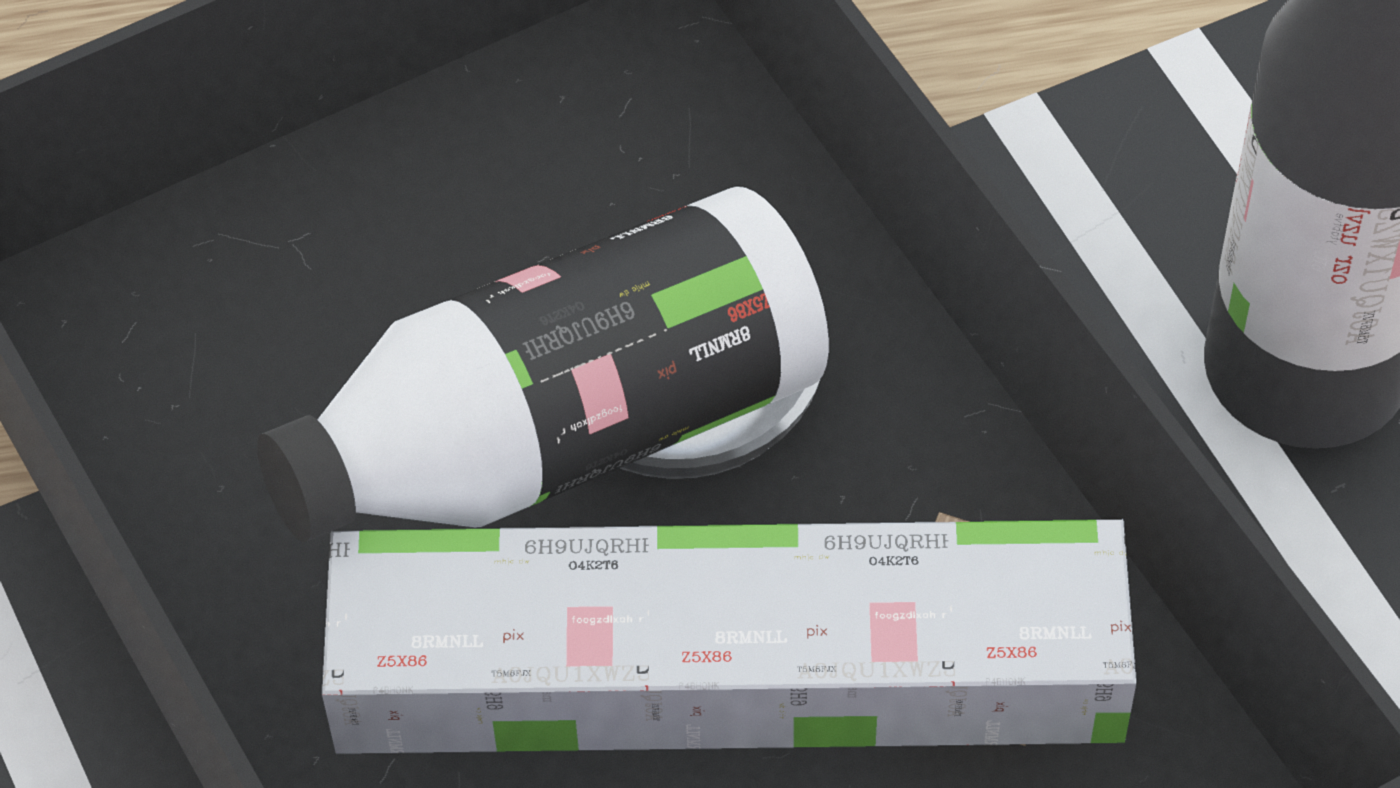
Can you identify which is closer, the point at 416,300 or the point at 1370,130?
the point at 1370,130

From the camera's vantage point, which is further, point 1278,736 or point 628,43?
point 628,43

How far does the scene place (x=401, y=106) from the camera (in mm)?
1096

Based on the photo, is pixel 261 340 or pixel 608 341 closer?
pixel 608 341

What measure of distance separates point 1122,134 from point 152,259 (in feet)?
0.967

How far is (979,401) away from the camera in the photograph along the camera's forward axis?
103.5 centimetres

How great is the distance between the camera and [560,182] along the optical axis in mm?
1080

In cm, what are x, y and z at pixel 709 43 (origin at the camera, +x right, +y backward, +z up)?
(0.3, -110.9, 10.8)

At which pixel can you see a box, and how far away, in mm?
(728, 636), 907 mm

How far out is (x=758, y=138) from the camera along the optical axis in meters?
1.088

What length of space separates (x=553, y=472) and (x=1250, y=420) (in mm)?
219

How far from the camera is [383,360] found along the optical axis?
925 mm

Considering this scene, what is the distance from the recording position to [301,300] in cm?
105.6

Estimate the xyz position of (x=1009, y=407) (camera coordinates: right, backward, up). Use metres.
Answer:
(0.089, -1.034, -0.004)

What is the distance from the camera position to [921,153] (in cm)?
101.5

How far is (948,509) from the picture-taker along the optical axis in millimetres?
1015

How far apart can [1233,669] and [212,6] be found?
34.4cm

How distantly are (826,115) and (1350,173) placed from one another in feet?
0.657
